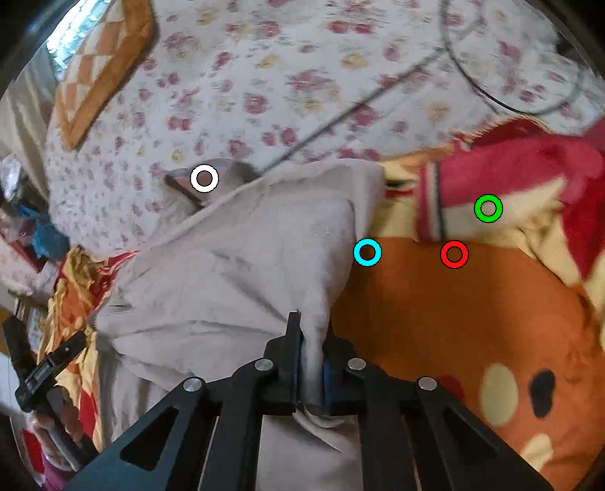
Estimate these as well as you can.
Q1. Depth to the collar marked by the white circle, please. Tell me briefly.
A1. That's 26.1 centimetres.

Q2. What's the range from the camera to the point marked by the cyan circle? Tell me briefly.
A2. About 18.9 centimetres.

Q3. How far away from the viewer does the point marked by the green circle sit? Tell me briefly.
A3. The depth is 14.2 centimetres.

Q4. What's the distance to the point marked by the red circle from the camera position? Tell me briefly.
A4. It's 15.2 centimetres away.

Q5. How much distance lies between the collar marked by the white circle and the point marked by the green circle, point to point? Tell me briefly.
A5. 30.6 centimetres or so.

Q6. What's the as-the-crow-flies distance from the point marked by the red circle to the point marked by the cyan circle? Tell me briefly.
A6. roughly 7.3 centimetres

